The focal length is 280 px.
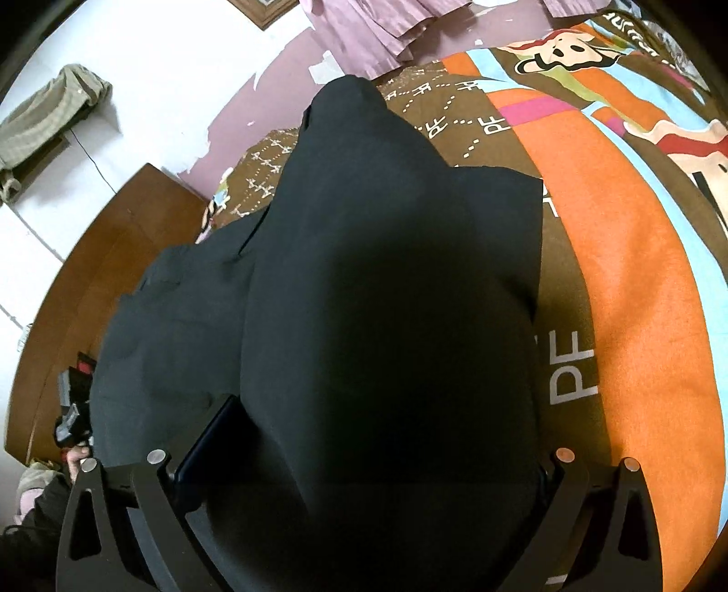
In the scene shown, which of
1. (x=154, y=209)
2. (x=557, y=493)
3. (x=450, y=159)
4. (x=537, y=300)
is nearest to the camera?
(x=557, y=493)

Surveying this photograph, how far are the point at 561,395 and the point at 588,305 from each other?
4.2cm

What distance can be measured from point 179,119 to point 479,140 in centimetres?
130.5

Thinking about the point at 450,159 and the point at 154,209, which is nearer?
the point at 450,159

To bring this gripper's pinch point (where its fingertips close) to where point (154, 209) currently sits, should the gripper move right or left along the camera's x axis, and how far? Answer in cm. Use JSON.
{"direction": "left", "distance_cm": 92.4}

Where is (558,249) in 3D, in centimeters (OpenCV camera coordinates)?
(9.6, -3.2, 10.8)

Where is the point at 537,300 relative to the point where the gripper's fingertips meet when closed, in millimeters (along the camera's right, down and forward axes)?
(76, -43, -26)

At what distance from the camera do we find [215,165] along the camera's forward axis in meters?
1.049

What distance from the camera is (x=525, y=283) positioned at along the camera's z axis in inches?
4.16

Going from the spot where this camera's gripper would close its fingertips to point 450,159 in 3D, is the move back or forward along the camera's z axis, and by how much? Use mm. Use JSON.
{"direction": "forward", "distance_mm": 63}

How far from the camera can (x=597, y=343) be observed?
81 millimetres

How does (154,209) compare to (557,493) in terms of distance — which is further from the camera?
(154,209)

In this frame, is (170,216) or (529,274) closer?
(529,274)

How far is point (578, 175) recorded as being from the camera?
0.377 feet

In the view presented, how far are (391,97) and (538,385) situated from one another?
1.287 ft

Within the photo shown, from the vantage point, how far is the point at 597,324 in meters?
0.084

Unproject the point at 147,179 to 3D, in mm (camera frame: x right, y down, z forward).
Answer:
(-995, -642, 909)

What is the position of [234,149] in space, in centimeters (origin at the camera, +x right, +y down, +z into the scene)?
(-54.7, -72.7, 97.0)

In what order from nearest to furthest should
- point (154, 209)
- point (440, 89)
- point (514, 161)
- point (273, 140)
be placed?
point (514, 161) → point (440, 89) → point (273, 140) → point (154, 209)

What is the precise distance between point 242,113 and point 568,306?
121.4 cm

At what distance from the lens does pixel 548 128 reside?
13.9 cm

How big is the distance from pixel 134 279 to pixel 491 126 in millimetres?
1209

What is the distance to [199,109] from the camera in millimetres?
776

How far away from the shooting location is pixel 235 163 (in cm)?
103.9

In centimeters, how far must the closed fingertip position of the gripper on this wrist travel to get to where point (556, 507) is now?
9.9

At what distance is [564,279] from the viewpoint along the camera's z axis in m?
0.100

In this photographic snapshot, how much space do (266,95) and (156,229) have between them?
0.726 metres
